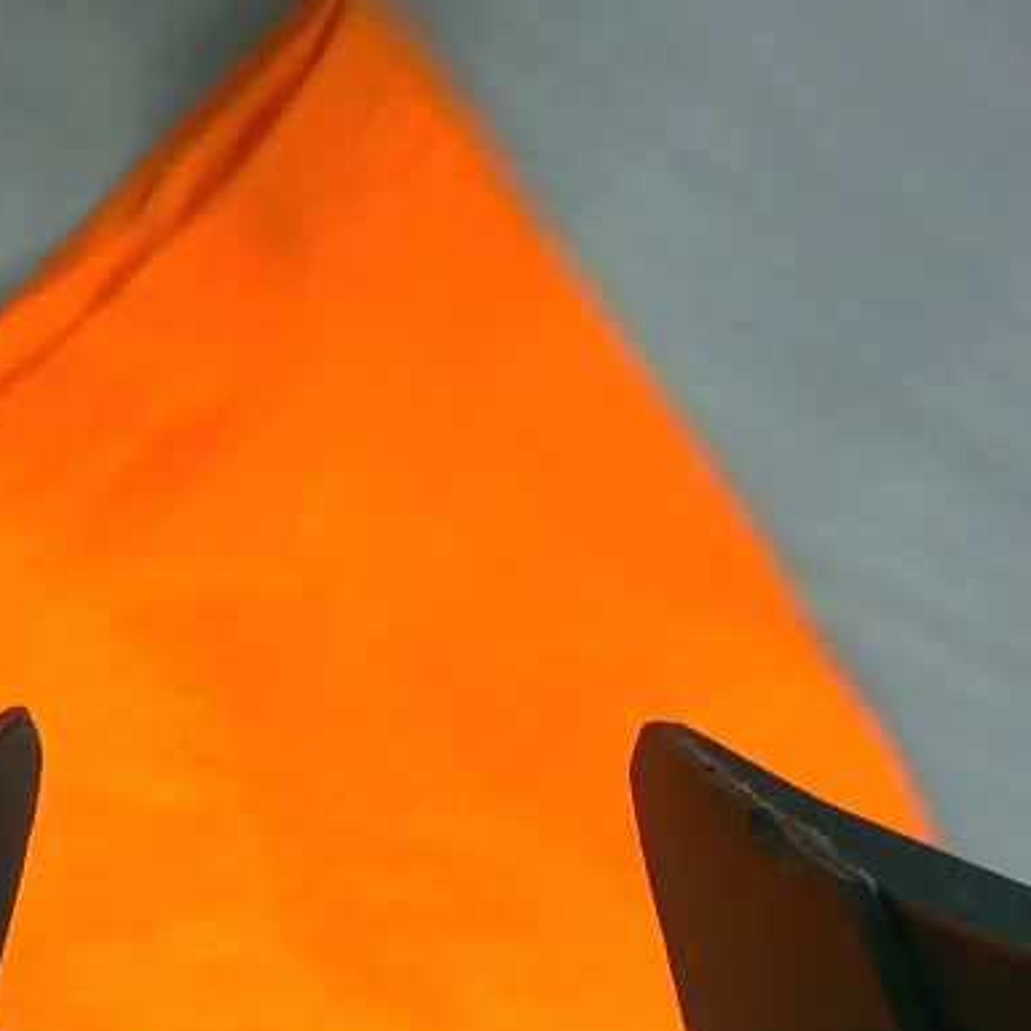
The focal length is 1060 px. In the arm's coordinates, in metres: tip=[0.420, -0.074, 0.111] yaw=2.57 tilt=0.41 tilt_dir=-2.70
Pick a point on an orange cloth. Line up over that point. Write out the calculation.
Orange cloth: at (333, 539)
Going straight down, the gripper lands at: (252, 476)
Offset right in the image: about 0.018 m
Offset up in the image: about -0.017 m
Image right, in the arm's axes = (cos(yaw), sin(yaw)) = (cos(2.57), sin(2.57)) = (-0.841, 0.541)
Image up, in the arm's axes = (-sin(yaw), cos(yaw)) = (-0.541, -0.841)
Move = offset right * image right + offset up * image up = 0.018 * (-0.841, 0.541) + (-0.017) * (-0.541, -0.841) = (-0.006, 0.024) m
Goal = tip + move = (0.420, -0.074) + (-0.006, 0.024) = (0.414, -0.050) m
Length of the move = sqrt((-0.006)^2 + 0.024^2) = 0.025 m
Lined up before moving (within 0.02 m)? 0.025 >= 0.02, so no
